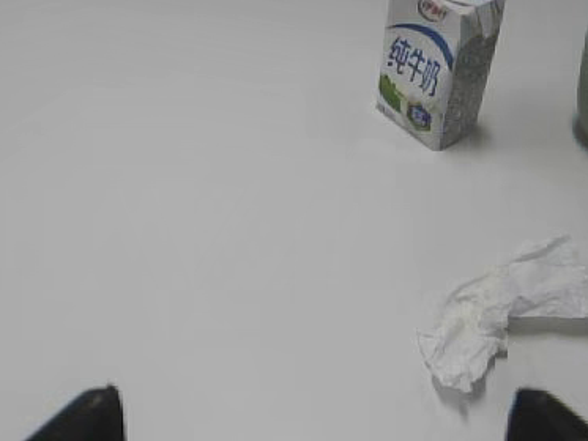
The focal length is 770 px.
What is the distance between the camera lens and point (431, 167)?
0.522 m

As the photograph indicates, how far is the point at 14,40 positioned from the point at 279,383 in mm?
387

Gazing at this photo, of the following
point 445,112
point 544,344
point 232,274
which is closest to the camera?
point 544,344

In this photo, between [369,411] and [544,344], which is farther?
[544,344]

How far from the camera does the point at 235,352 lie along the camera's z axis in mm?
420

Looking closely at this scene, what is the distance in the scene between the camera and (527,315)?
0.418 metres

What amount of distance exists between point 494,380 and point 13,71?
0.424 meters

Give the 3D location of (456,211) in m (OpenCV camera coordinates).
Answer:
(0.104, -0.005, 0.493)

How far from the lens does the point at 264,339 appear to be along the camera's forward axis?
426 millimetres

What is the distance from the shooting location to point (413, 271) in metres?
0.459

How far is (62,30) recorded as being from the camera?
63.8 centimetres

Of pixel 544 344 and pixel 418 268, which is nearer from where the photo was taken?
pixel 544 344

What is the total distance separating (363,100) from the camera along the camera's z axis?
57.5 cm

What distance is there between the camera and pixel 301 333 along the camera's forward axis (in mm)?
429

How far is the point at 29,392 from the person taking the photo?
0.404m

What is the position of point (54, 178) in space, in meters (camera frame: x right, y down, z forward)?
(-0.159, -0.028, 0.517)

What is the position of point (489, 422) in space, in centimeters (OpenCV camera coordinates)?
(9.9, 10.3, 38.9)

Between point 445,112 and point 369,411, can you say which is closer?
point 369,411

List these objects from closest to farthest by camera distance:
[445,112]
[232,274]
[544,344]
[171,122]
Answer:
[544,344], [232,274], [445,112], [171,122]

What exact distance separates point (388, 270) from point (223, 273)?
0.324ft

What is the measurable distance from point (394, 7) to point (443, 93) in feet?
0.213

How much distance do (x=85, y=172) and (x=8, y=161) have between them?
0.055 meters

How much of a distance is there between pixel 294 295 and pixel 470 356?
10.7 centimetres
